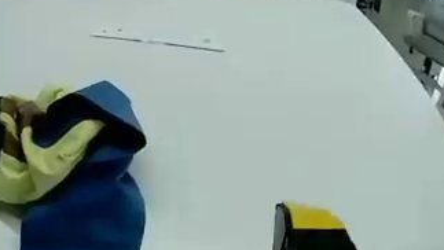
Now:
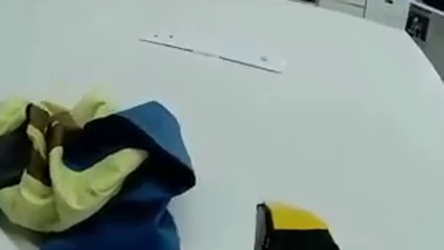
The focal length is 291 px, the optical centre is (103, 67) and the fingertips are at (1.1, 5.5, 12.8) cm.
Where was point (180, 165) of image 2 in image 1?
[132, 129]
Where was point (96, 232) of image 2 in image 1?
[69, 193]
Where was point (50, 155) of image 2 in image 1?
[21, 135]
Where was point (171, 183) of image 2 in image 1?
[125, 144]
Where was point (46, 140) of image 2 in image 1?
[16, 124]
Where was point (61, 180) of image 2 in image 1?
[33, 155]
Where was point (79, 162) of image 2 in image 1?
[46, 140]
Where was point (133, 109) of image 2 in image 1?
[87, 88]
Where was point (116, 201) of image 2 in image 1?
[81, 165]
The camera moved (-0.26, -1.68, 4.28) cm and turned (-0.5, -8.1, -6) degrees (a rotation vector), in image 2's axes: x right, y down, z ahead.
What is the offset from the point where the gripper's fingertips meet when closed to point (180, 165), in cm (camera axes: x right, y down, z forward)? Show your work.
Match in image 1: (132, 129)
Lens distortion: too large to triangulate
Estimated depth ≈ 20.1 cm
Right of the camera ≈ 5.7 cm
Down from the camera ≈ 7.2 cm
Offset = (right, down, depth) - fingertips = (5.7, 7.2, 20.1) - (1.1, 5.5, 12.8) = (4.6, 1.7, 7.3) cm
Would closing now pinch that exact spot? no
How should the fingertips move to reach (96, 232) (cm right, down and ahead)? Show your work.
Match in image 1: (69, 193)
Lens distortion: too large to triangulate
Estimated depth ≈ 18.3 cm
Right of the camera ≈ -0.5 cm
Down from the camera ≈ 11.7 cm
Offset = (right, down, depth) - fingertips = (-0.5, 11.7, 18.3) - (1.1, 5.5, 12.8) = (-1.6, 6.2, 5.5) cm
Would closing now pinch that exact spot? no
